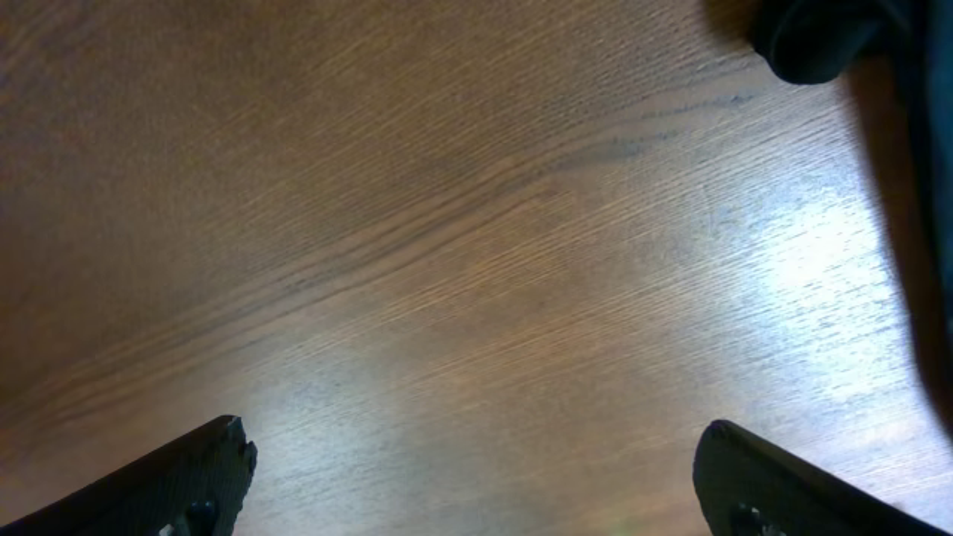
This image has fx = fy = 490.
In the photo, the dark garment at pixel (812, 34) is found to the right of the gripper.
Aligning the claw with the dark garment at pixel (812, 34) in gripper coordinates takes 129mm right and 76mm up.
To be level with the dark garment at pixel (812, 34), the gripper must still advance 132mm.
